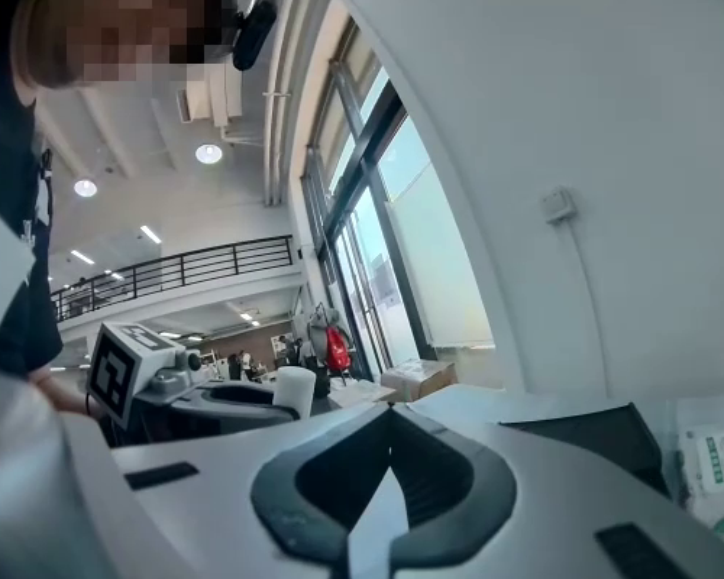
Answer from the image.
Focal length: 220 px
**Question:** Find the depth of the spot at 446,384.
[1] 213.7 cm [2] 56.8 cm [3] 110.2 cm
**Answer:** [3] 110.2 cm

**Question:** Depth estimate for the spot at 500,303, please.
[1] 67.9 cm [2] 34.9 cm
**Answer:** [1] 67.9 cm

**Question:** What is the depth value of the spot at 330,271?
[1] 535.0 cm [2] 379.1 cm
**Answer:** [2] 379.1 cm

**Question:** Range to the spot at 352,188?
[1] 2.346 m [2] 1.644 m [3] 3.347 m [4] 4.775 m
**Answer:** [1] 2.346 m

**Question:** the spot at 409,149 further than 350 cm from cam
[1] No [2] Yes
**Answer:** [1] No

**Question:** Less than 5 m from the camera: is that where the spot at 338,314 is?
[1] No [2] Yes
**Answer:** [2] Yes

